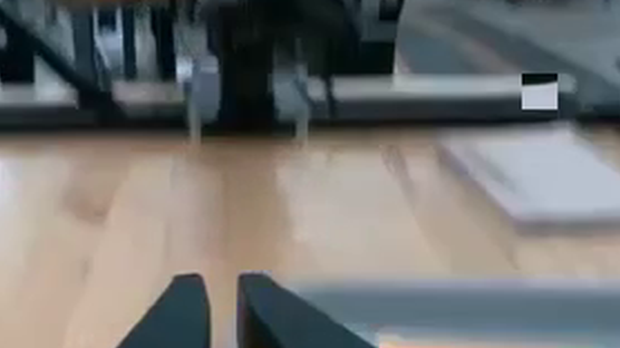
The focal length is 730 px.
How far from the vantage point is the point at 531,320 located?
0.434 meters

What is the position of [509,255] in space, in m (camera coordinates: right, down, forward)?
(0.131, 0.056, 0.527)

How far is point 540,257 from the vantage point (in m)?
0.525

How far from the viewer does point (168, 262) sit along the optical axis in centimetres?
49.3

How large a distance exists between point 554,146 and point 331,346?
26.31 inches

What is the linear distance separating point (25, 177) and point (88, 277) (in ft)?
0.678

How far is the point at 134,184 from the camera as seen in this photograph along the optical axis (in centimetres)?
62.0

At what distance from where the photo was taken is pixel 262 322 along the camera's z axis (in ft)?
0.304

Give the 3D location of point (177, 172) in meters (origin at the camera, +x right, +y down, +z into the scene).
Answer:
(-0.121, -0.001, 0.646)

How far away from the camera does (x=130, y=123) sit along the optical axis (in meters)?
0.747

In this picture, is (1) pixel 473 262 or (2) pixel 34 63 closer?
(1) pixel 473 262

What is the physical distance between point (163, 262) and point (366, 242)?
0.146 metres

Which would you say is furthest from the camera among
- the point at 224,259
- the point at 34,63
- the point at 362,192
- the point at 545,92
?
the point at 545,92

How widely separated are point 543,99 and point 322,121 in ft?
0.769

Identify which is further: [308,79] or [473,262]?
[308,79]

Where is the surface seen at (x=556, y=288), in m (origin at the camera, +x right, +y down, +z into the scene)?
(0.134, 0.065, 0.439)

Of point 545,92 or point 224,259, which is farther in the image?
point 545,92

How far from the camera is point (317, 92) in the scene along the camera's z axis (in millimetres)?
796

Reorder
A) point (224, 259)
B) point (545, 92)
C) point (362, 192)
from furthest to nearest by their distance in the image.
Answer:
point (545, 92) → point (362, 192) → point (224, 259)

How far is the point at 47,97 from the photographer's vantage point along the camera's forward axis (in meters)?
0.775

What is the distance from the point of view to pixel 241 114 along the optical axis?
74.2 cm

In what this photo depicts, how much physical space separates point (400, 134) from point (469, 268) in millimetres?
280

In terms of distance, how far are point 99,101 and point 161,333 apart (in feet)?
2.307
